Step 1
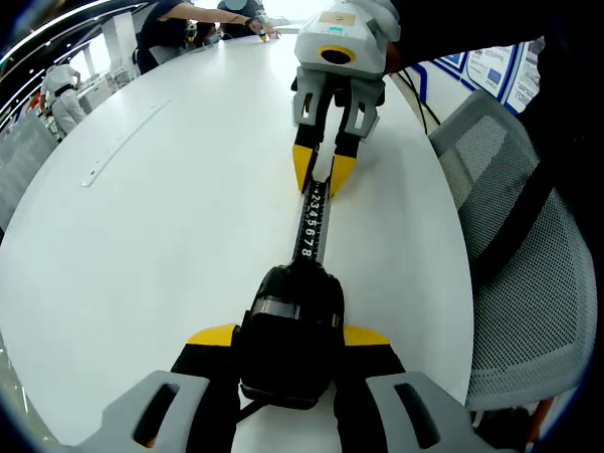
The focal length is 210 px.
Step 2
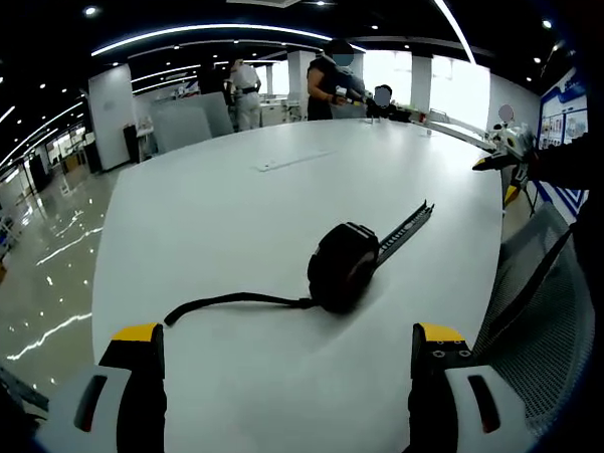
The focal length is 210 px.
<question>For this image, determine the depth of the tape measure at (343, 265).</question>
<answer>195 millimetres.</answer>
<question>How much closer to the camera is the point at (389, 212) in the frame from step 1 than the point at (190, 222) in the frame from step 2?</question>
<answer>148 millimetres.</answer>
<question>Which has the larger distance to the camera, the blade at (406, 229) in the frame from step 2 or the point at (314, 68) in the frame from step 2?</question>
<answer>The point at (314, 68) in the frame from step 2.</answer>
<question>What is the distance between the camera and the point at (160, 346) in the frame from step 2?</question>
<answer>76 millimetres.</answer>
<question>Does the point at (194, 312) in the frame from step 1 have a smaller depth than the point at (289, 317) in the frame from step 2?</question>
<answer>Yes.</answer>
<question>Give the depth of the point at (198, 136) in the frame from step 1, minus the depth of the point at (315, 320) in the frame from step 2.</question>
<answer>73 millimetres.</answer>
